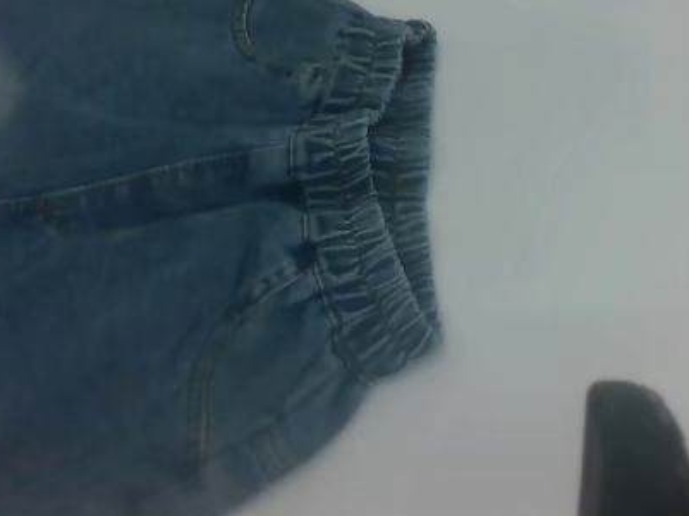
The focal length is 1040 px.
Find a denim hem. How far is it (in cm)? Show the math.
Pixel: (365, 147)
Opposite edges: (305, 199), (425, 197)
Apparent span = √((425 - 305)² + (199 - 197)²) = 120 px
Actual span ≈ 6.3 cm
Distance = focal length · actual span / apparent span = 1040 · 6.3 / 120 = 54.6 cm
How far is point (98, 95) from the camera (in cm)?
62.0
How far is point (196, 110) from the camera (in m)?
0.599
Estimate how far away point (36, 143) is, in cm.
60.1
